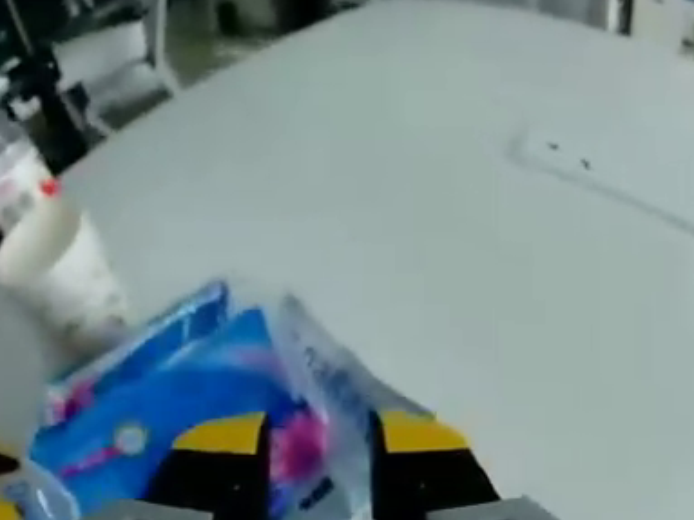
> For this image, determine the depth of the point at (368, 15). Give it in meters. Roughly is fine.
Around 0.66 meters
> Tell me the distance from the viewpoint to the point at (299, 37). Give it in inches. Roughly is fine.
Around 23 inches
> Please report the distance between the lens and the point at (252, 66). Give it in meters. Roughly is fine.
Around 0.51 meters
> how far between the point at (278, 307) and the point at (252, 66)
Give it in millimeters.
Around 445 millimeters
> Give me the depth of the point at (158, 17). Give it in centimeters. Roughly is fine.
Around 97 centimeters
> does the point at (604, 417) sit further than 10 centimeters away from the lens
Yes
